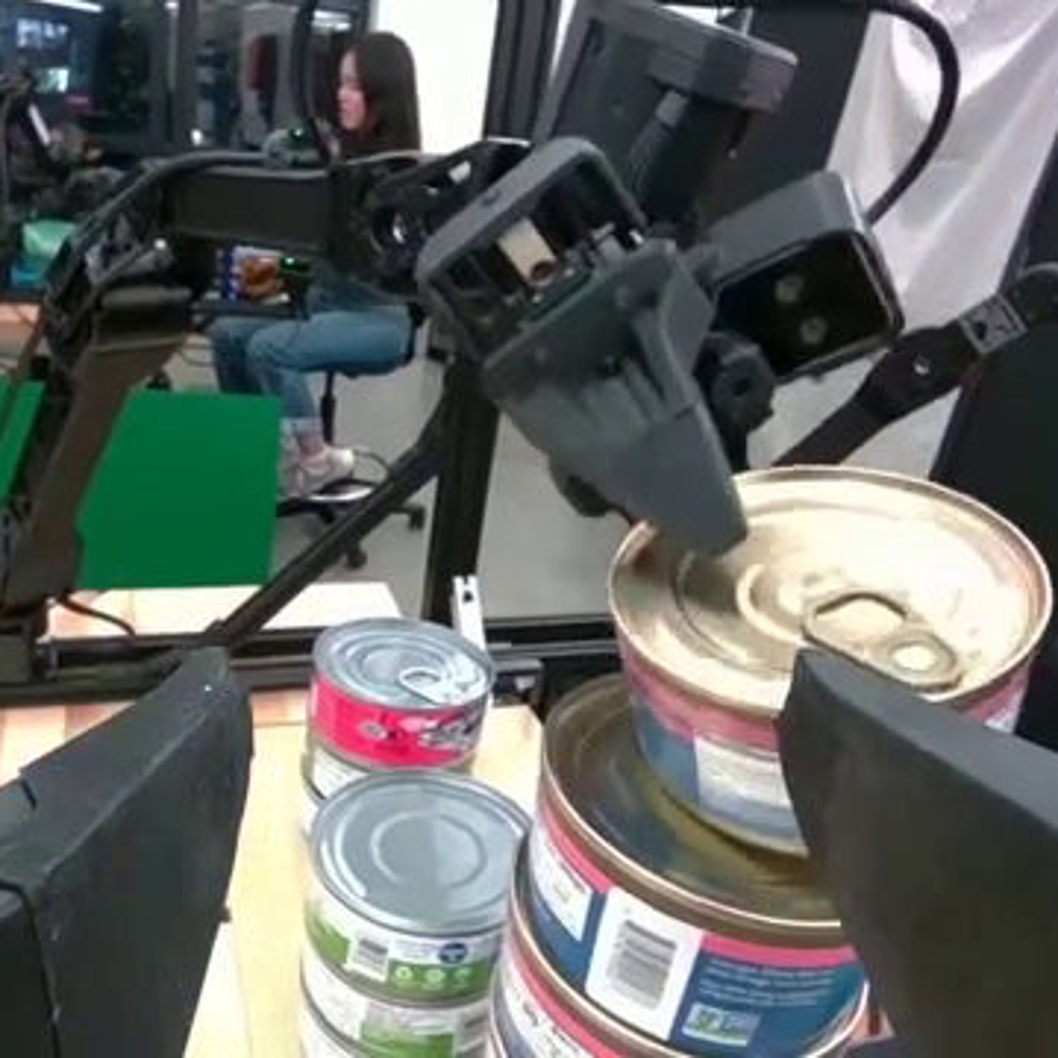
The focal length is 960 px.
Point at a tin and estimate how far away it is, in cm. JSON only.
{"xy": [421, 833], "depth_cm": 36.3}
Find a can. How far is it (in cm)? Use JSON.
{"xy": [877, 571], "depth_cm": 20.1}
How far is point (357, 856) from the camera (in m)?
0.346
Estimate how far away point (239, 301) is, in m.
2.580
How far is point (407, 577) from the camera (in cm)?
292.7
